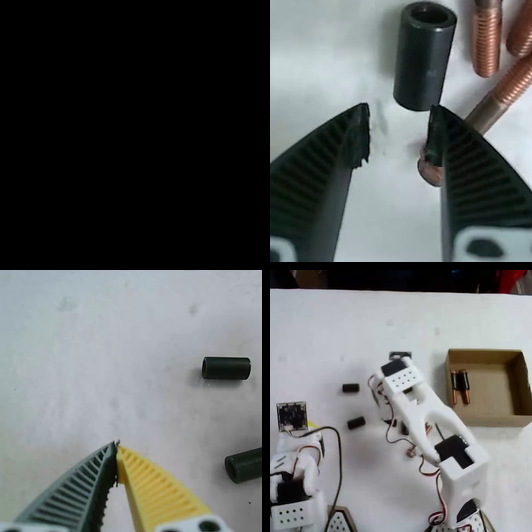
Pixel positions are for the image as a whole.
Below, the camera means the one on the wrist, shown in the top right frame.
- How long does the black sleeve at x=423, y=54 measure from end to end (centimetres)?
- ~4.1 cm
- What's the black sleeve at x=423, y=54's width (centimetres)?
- ~1.9 cm
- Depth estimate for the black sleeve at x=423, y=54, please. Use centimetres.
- ~13.4 cm
